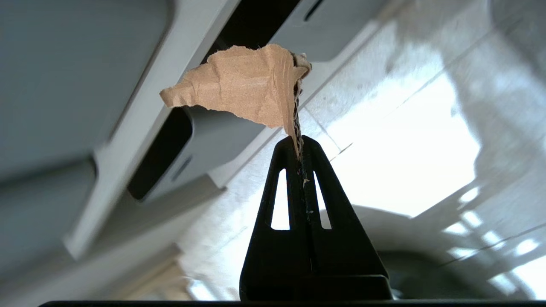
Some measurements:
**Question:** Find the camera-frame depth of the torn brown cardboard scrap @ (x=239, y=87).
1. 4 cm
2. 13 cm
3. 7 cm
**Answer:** 2. 13 cm

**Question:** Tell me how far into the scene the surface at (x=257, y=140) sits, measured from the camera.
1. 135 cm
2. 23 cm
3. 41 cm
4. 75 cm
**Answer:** 4. 75 cm

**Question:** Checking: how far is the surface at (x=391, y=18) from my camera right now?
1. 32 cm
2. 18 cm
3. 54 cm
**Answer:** 3. 54 cm

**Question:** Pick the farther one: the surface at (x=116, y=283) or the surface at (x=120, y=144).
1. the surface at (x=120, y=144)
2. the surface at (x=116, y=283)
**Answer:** 2. the surface at (x=116, y=283)

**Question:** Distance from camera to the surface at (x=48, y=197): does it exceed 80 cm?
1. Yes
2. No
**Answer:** 2. No

